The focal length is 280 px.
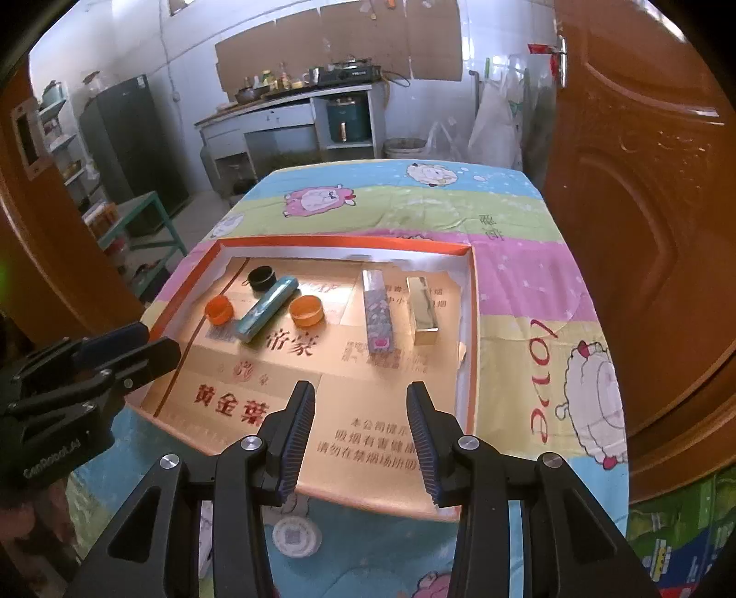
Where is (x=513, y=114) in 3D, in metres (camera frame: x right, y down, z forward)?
(0.660, -0.884, 0.884)

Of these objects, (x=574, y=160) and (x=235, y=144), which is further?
(x=235, y=144)

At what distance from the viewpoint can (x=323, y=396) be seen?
20.5 centimetres

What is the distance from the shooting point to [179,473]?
0.058 meters

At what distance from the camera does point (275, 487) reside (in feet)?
0.212

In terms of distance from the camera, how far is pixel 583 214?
1.799 ft

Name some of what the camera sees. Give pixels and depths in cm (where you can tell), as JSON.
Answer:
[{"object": "patterned box", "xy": [378, 313], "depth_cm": 22.3}, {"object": "gold box", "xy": [422, 309], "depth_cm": 22.5}, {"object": "black cap", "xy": [261, 278], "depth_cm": 28.8}, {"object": "round white lid", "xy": [296, 536], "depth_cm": 13.3}, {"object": "orange-rimmed tray", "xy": [467, 322]}, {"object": "teal box", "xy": [267, 309], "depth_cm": 24.9}]

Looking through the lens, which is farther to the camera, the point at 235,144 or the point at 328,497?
the point at 235,144

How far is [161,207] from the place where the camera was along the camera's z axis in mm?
1199

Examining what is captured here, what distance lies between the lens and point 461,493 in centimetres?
6.4

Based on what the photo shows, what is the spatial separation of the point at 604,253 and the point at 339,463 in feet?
2.279

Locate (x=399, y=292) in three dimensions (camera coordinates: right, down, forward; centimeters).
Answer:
(3.4, -2.1, 26.3)

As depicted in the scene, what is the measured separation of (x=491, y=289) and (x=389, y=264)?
107 millimetres

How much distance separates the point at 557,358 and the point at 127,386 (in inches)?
11.71

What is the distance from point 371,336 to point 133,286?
175.1 centimetres

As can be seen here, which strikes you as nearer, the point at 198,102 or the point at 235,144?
the point at 235,144

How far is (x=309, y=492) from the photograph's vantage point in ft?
0.446

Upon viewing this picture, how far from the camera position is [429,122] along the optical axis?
1.535 metres
